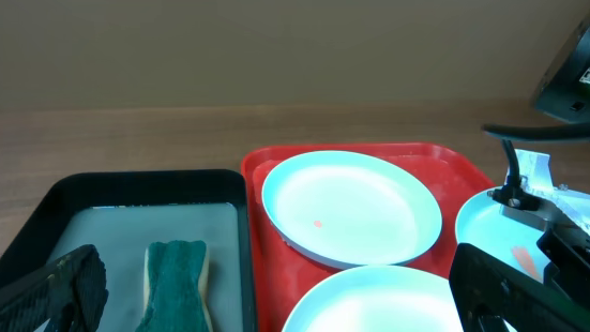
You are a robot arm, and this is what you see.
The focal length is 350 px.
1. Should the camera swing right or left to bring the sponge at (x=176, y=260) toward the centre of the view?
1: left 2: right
1: left
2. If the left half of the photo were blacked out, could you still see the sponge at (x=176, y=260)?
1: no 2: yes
1: no
